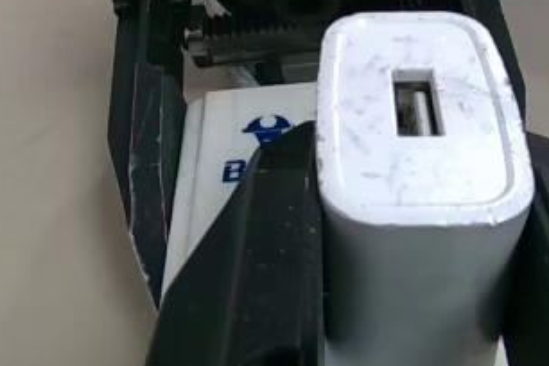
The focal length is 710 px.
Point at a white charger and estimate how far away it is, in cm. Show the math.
Pixel: (422, 140)
Opposite edges: (328, 230), (522, 223)
Apparent size = √((522 − 328)² + (230 − 223)²) = 194 px
Actual size ≈ 2.0 cm
Depth = focal length × actual size / apparent size = 710 × 2.0 / 194 = 7.3 cm
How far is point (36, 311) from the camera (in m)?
0.160
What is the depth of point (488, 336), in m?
0.085
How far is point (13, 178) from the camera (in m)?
0.190
